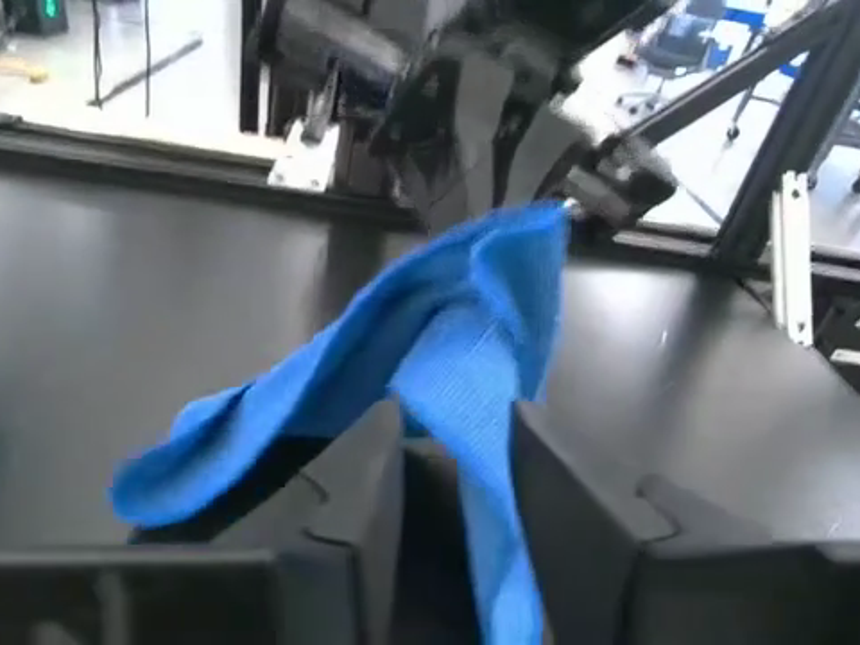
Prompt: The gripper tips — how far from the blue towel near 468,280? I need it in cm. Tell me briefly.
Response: The blue towel near 468,280 is located 6.4 centimeters from the end effector's fingertips.

